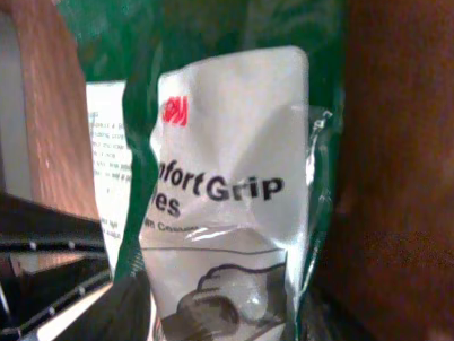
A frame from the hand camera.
**Question:** Check whether the end effector's approach axis comes within 1 inch of the glove package. True or false?
**Answer:** false

